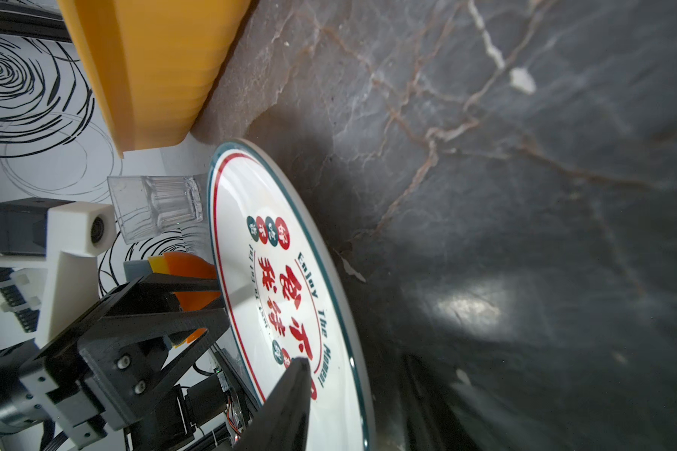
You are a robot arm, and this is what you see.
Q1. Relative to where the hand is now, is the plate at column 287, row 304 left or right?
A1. left

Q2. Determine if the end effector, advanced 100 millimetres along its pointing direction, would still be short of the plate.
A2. No.

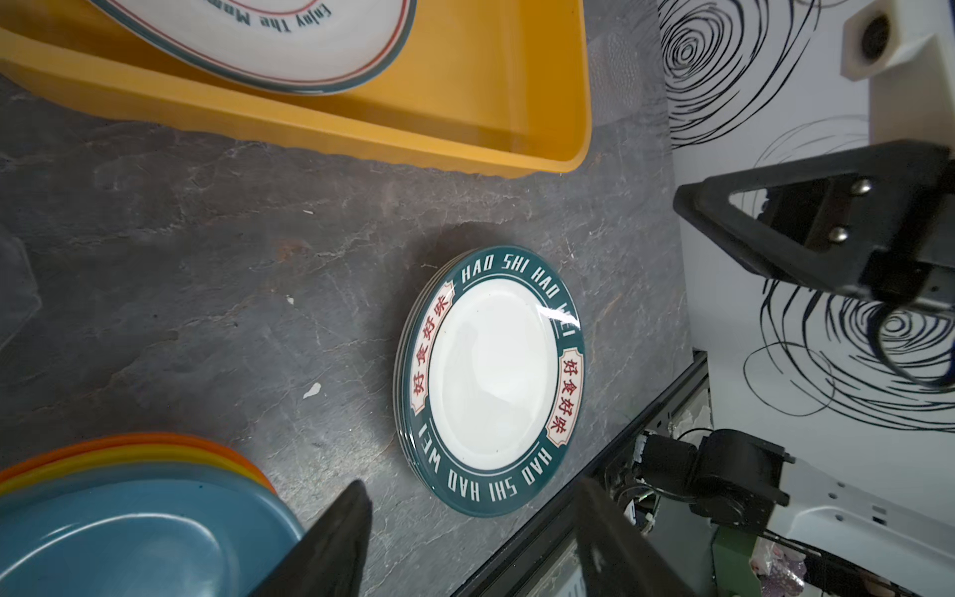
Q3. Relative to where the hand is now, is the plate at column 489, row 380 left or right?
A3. right

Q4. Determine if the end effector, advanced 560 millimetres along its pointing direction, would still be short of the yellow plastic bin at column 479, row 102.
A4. No.

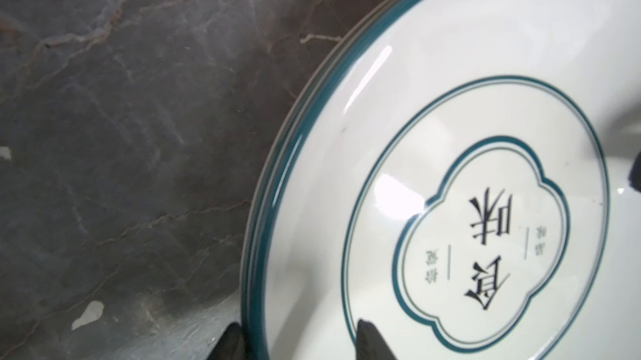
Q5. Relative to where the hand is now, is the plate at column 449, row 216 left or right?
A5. right

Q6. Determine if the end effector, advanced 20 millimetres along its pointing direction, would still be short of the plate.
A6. Yes.

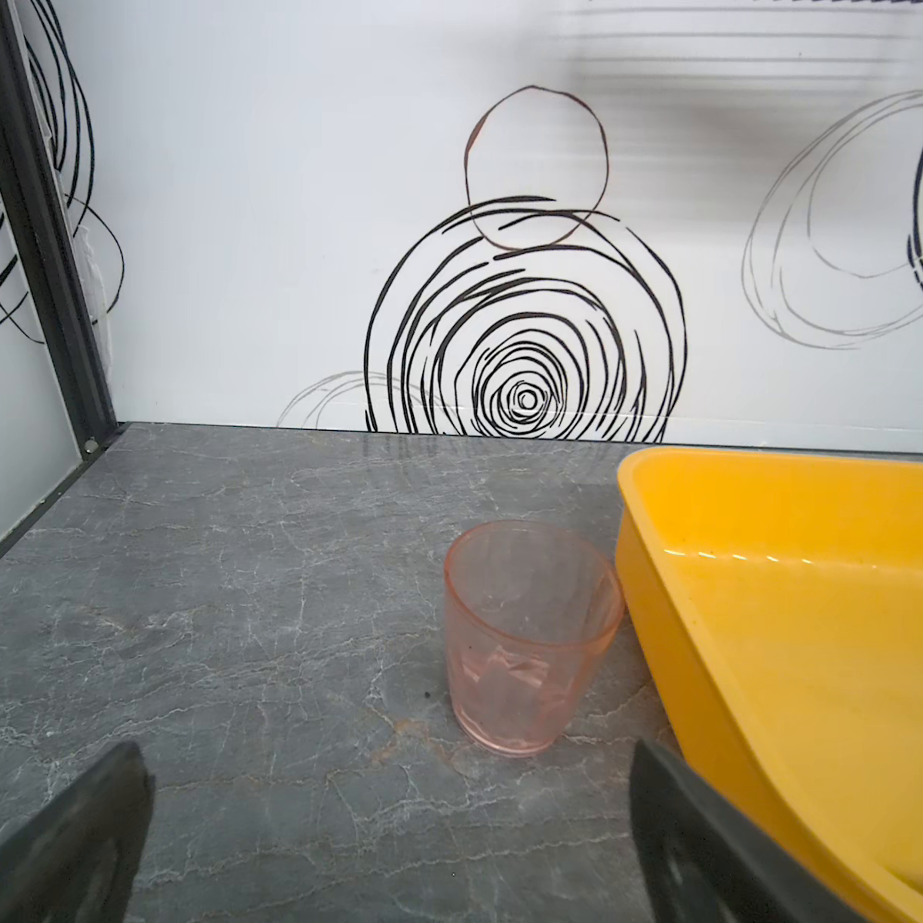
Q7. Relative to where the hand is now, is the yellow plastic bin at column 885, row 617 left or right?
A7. right

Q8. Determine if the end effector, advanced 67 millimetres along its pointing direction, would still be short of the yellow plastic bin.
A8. Yes.

